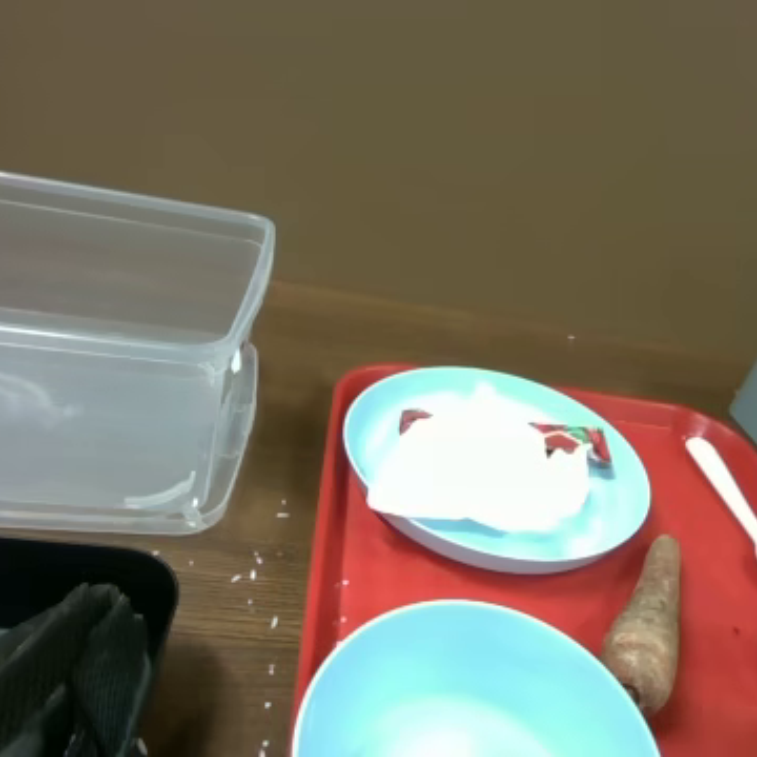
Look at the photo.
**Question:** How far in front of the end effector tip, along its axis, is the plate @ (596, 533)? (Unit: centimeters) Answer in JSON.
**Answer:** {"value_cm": 23.6}

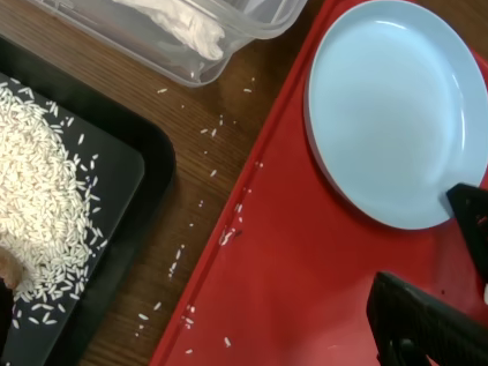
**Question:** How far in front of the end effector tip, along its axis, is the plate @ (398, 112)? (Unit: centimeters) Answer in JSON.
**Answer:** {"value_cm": 23.0}

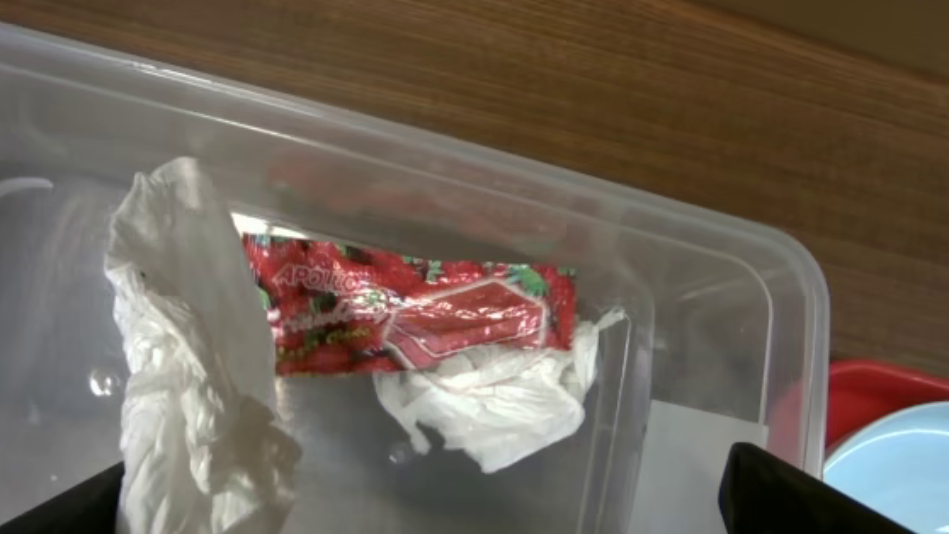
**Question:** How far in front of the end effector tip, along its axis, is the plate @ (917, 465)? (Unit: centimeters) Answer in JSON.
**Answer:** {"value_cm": 11.0}

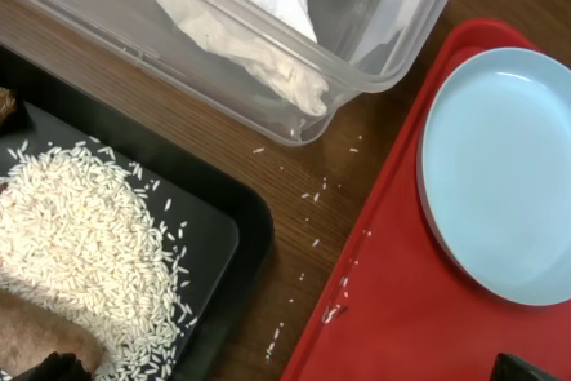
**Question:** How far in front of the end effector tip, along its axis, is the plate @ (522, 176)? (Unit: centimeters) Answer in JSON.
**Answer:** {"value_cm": 22.9}

